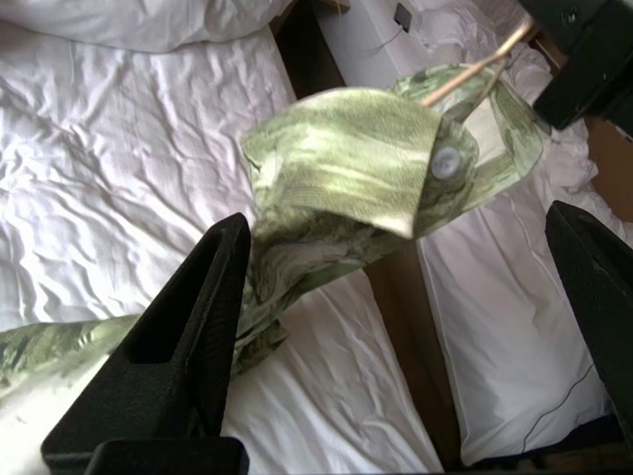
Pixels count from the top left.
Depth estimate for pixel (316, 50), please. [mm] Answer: About 1881 millimeters
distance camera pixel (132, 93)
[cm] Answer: About 82.0 centimeters
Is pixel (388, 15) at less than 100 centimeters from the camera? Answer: No
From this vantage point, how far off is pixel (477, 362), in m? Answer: About 1.268 meters
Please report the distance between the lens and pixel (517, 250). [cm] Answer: About 127.2 centimeters
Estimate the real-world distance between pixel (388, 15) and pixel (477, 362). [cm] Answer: About 125.3 centimeters
